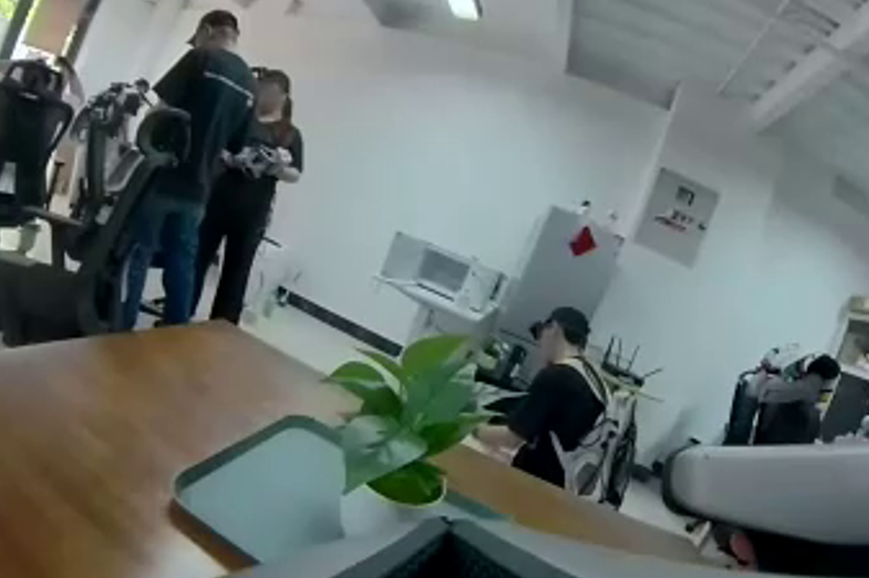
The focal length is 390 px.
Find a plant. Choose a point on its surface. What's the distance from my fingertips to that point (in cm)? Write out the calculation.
Where the fingertips would meet: pixel (478, 498), depth ≈ 11.0 cm
Plant: pixel (421, 408), depth ≈ 34.0 cm
Forward = object depth - fingertip depth = 34.0 - 11.0 = 23.0 cm
Right of the fingertips ≈ -3.4 cm
Down from the fingertips ≈ 2.6 cm
Straight-line distance = √(forward² + right² + down²) = √(23.0² + (-3.4)² + 2.6²) = 23.4 cm
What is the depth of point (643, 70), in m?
2.652
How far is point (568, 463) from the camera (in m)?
1.360
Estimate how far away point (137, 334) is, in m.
0.538
